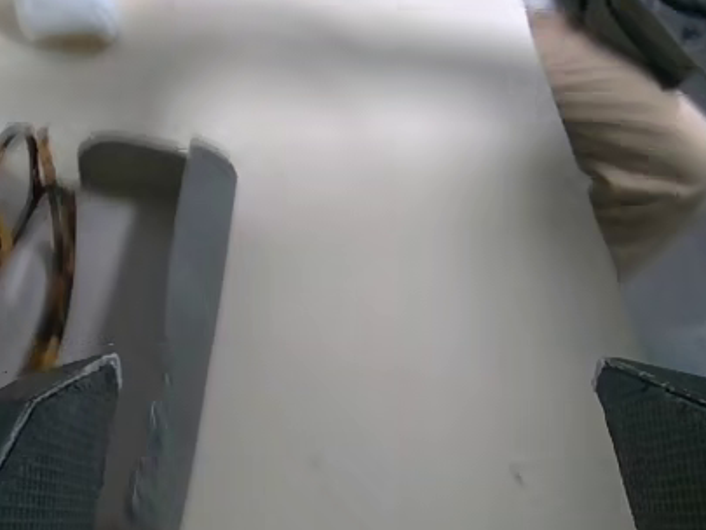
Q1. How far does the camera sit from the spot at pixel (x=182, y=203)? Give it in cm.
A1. About 20.9 cm

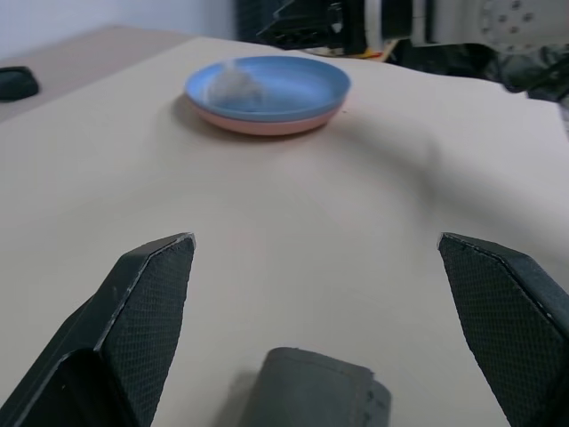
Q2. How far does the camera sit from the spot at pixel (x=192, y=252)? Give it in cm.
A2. About 10.1 cm

